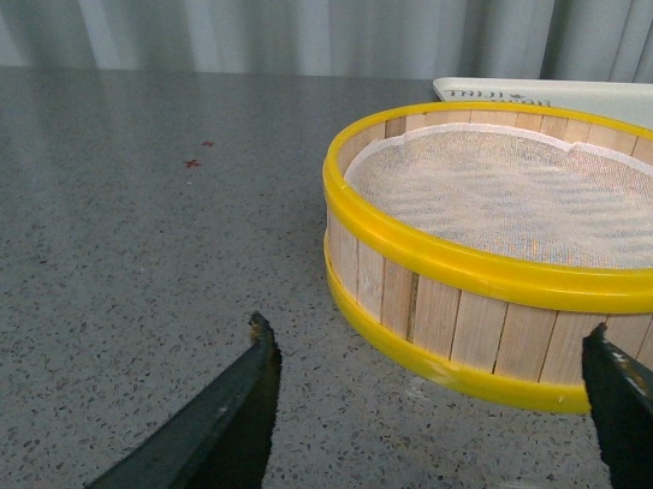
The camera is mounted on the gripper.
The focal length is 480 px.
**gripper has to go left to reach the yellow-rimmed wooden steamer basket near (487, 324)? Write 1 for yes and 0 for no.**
0

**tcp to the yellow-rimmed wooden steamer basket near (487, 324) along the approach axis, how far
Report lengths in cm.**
6.6 cm

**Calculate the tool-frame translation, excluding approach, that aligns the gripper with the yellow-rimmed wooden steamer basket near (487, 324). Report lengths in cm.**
3.0 cm to the right, 4.6 cm down

